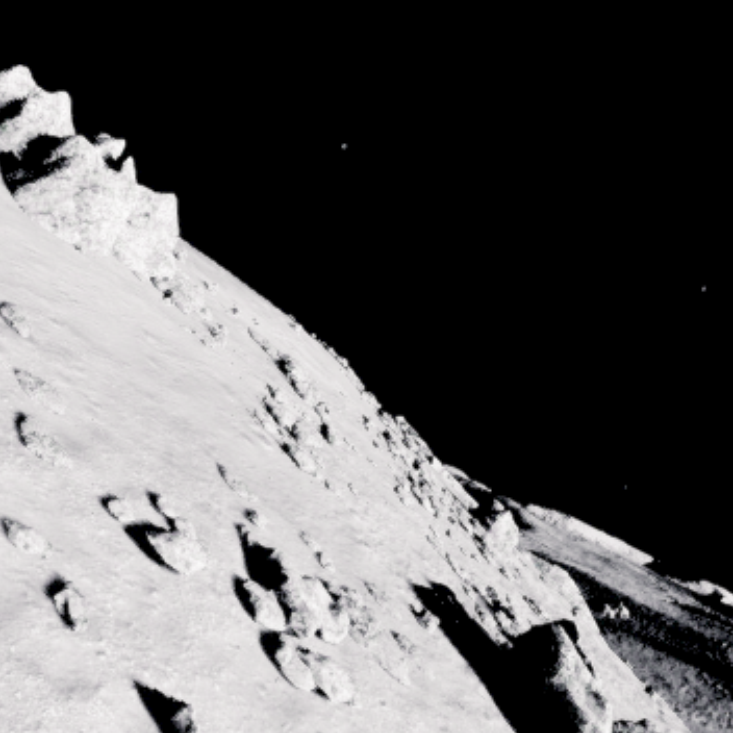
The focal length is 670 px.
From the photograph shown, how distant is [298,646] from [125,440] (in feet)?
16.3

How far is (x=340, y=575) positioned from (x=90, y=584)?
25.3ft

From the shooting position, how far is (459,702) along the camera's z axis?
15815 millimetres

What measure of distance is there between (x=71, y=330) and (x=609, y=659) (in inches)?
1466

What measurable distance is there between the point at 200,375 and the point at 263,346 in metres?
9.08

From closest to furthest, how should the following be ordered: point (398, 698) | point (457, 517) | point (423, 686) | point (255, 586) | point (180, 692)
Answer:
point (180, 692), point (255, 586), point (398, 698), point (423, 686), point (457, 517)

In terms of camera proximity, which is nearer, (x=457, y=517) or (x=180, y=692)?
(x=180, y=692)

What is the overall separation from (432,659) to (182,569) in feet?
26.1

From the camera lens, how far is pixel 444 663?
56.1 feet

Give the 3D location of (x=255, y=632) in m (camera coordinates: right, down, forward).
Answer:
(-1.85, 4.21, 11.80)

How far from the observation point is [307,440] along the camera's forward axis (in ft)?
71.9

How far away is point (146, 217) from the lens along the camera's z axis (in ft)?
78.8

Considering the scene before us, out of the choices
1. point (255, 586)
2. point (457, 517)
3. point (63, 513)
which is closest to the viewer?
point (63, 513)

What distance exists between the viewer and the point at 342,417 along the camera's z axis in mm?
31398

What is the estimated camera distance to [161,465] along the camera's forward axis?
543 inches

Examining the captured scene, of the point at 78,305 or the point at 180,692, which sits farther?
the point at 78,305

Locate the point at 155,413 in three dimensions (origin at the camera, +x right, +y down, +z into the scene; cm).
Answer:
(-482, 95, 1542)

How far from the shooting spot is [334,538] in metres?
18.0

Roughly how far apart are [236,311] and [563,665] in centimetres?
1791

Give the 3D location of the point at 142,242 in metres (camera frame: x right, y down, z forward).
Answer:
(-8.10, -4.56, 23.45)

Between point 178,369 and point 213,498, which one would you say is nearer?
point 213,498

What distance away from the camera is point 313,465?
20408 millimetres

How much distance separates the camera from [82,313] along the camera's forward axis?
1656 centimetres
